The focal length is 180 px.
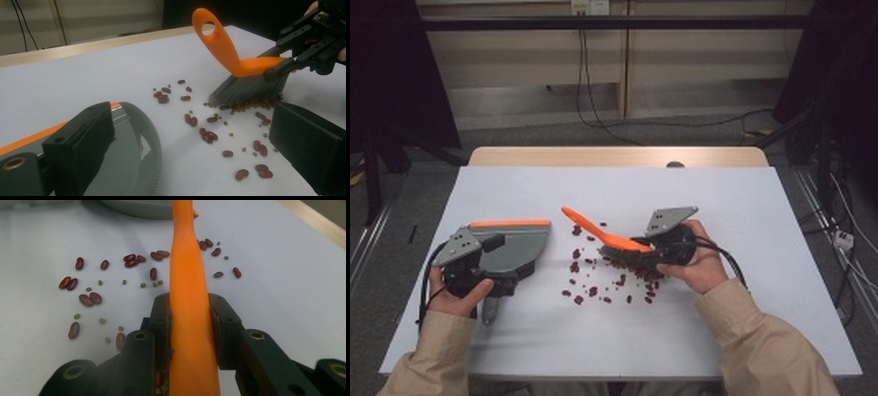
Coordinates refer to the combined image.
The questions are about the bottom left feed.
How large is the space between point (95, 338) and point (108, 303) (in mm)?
36

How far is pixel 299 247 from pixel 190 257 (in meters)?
0.24

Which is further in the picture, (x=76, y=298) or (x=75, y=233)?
(x=75, y=233)

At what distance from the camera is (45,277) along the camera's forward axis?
0.595 feet

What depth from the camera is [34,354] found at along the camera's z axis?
0.14 meters

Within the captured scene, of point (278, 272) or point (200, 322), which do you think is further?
point (278, 272)

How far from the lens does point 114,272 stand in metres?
0.19

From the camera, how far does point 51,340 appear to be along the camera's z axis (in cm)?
14.6

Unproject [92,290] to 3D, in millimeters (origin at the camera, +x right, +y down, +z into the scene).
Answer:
(-80, -7, 178)

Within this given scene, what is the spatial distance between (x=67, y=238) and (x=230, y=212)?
0.24 meters

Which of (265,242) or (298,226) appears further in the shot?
(298,226)

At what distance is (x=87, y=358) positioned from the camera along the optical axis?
0.14 meters

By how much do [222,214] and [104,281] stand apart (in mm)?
211

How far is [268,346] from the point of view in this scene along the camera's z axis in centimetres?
6.2

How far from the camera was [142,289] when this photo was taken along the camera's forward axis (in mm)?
184

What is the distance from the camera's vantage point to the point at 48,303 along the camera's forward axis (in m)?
0.16

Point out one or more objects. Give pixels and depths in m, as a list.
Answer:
- handle (189, 323): 0.083 m

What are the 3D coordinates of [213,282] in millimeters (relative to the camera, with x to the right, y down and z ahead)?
(45, -16, 198)
